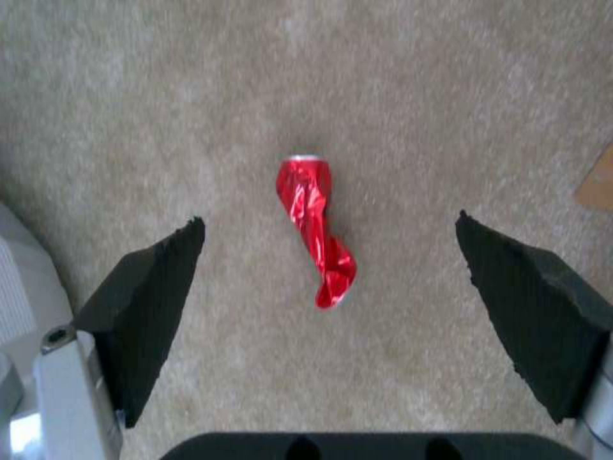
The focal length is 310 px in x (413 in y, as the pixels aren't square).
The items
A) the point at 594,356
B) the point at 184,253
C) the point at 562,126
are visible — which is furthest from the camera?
the point at 562,126

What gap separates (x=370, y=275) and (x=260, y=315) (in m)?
0.147

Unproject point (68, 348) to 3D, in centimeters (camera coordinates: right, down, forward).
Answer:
(-5.5, 2.0, 7.1)

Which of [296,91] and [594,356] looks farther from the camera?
[296,91]

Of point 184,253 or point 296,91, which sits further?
point 296,91

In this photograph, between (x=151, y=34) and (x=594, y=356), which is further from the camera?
(x=151, y=34)

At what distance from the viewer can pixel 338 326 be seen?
402mm

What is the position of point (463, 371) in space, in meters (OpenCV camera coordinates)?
(0.202, 0.136, 0.399)

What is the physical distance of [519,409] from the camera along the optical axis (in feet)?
1.316

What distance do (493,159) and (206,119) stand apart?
35.1 centimetres

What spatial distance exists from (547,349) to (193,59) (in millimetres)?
403

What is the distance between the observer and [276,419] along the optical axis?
0.418 m

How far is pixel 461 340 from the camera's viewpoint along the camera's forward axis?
15.55 inches

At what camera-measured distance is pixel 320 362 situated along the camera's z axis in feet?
1.337

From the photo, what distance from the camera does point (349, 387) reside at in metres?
0.409

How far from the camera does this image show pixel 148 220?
402 millimetres

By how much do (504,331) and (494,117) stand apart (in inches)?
13.15

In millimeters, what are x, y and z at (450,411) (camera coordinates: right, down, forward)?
(188, 178, 405)

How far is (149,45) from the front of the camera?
0.380 metres

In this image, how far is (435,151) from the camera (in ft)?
1.227

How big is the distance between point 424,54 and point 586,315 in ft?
1.130

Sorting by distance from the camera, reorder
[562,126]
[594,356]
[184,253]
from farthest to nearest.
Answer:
1. [562,126]
2. [184,253]
3. [594,356]

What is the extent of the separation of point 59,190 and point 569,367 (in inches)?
20.05
